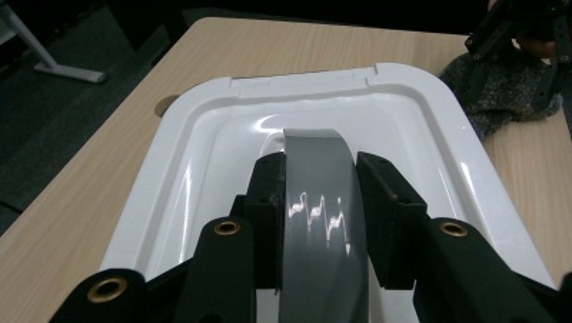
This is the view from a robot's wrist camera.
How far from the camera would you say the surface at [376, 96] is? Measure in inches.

6.9 inches

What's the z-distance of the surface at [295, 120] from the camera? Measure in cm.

17.7 centimeters

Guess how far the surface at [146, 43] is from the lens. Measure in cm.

188.7 centimeters

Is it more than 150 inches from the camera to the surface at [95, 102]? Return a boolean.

false

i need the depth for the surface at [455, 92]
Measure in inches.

13.8 inches

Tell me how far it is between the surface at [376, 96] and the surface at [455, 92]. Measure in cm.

22.9 centimeters

